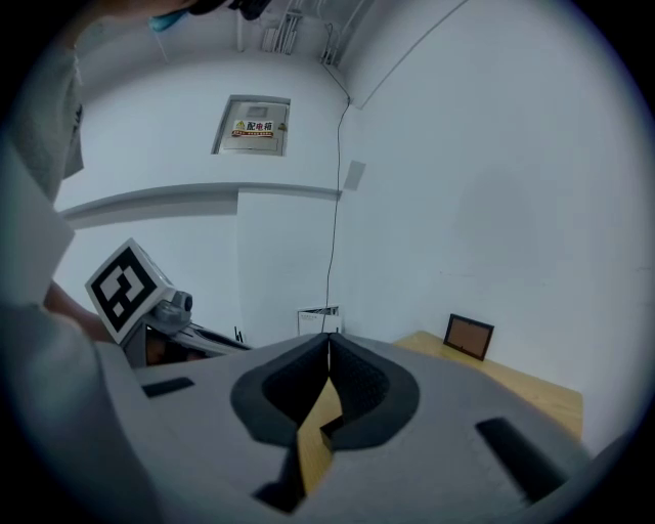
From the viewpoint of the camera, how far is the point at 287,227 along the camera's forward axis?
3.021 ft

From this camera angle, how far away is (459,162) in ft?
1.223

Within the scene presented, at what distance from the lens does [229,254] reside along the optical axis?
871mm

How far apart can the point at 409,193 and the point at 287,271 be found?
0.780m

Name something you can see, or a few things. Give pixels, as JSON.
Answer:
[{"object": "table", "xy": [527, 391]}]

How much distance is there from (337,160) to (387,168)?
1.315ft

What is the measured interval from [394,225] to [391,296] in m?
0.343

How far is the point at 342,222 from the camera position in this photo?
1.043 meters

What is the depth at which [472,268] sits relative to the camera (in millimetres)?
373

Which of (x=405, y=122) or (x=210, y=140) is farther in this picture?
(x=210, y=140)

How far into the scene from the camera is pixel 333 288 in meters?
1.032

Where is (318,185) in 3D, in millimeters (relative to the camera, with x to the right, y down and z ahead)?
(-62, -452, 907)

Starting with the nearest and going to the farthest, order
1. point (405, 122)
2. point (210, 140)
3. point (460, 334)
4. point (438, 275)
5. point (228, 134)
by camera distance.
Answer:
point (460, 334), point (438, 275), point (405, 122), point (210, 140), point (228, 134)

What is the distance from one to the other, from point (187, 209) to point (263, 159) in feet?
1.930

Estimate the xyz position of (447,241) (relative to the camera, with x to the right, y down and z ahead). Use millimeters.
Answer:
(409, -59, 452)

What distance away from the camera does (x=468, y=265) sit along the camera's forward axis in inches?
15.19

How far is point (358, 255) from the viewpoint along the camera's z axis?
98.0 centimetres

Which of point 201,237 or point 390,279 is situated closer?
point 390,279
